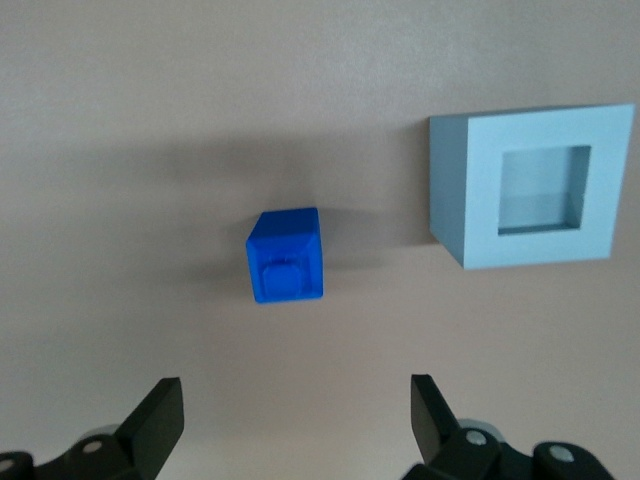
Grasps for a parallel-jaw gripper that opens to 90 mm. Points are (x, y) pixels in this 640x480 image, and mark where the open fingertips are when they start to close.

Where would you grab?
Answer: [[239, 261], [338, 252]]

